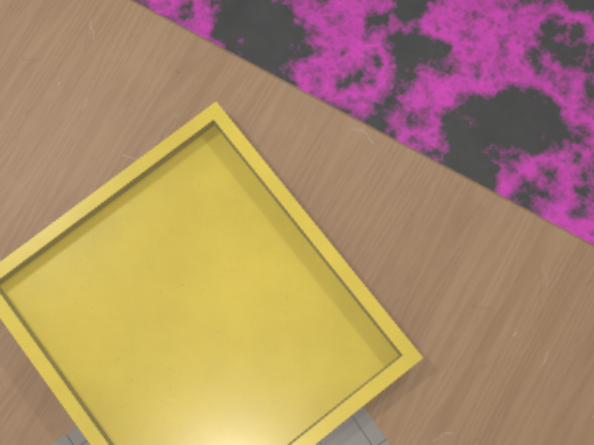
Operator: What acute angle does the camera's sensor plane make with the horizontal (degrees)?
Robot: ~11°.
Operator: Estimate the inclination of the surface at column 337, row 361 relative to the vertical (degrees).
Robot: ~90°.
